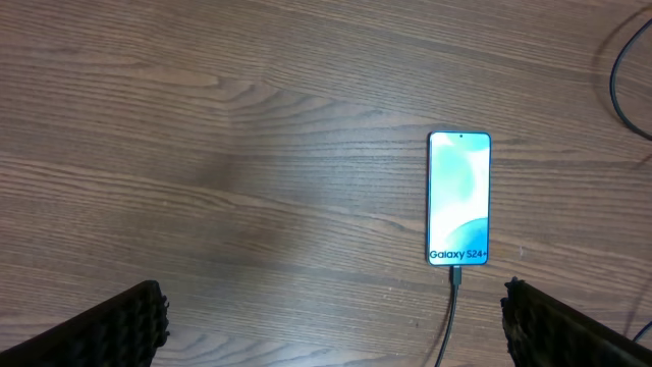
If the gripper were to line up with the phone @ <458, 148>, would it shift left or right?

In the photo, the phone @ <458, 148> is found to the right of the gripper.

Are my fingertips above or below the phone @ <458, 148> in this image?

In the image, the fingertips are below the phone @ <458, 148>.

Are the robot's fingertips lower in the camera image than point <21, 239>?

Yes.

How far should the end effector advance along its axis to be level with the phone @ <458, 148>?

Counting only the direction the gripper points, the phone @ <458, 148> is ahead of the jaw tips by 12 in.

